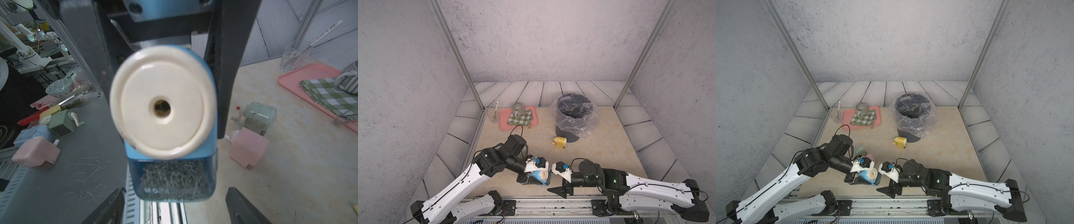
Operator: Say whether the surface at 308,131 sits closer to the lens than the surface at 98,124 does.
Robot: yep
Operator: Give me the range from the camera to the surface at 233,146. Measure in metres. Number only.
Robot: 0.302
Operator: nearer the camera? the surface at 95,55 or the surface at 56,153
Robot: surface at 95,55
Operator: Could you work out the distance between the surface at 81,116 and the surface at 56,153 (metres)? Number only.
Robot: 0.157
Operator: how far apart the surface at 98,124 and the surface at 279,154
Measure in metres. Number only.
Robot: 0.592
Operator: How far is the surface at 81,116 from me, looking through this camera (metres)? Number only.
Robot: 0.518
